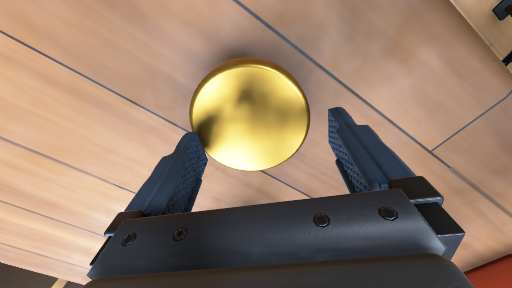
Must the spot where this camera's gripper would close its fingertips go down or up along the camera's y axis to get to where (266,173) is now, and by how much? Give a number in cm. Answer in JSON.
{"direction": "down", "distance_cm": 3.9}

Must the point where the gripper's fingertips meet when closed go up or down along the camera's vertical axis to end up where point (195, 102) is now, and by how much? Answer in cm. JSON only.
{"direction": "up", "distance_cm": 2.4}

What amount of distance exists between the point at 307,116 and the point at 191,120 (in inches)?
3.37

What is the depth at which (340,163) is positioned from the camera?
0.408 feet

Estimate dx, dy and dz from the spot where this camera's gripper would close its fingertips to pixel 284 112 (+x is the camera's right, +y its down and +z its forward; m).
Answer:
(0.015, -0.017, -0.007)

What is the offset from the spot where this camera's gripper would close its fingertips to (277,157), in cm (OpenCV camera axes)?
(1.3, 1.7, 1.5)

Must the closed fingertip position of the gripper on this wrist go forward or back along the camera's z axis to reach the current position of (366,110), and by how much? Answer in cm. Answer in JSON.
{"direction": "forward", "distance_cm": 3.5}

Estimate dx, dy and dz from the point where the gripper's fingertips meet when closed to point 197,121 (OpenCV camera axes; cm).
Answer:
(-4.9, -1.1, -0.1)

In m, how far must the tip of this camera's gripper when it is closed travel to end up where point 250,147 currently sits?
0.016

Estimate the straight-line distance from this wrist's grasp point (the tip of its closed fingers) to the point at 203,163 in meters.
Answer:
0.050

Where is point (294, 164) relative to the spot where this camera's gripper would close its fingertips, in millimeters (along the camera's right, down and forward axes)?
(37, 28, 71)

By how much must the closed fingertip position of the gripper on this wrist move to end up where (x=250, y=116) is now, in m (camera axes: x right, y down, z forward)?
(-0.009, -0.015, -0.004)

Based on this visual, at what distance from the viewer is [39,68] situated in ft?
0.579

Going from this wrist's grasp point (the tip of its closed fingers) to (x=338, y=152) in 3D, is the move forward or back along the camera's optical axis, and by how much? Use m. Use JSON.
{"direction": "back", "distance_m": 0.026}

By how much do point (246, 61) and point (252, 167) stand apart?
0.279 ft

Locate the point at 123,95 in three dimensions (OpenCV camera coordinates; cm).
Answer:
(-12.2, -4.4, 18.7)

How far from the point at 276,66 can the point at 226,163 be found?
87 millimetres

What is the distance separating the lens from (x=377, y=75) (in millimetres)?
172

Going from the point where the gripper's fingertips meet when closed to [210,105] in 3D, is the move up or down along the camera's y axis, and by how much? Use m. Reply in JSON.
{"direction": "up", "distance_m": 0.022}

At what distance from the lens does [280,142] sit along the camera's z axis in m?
0.160
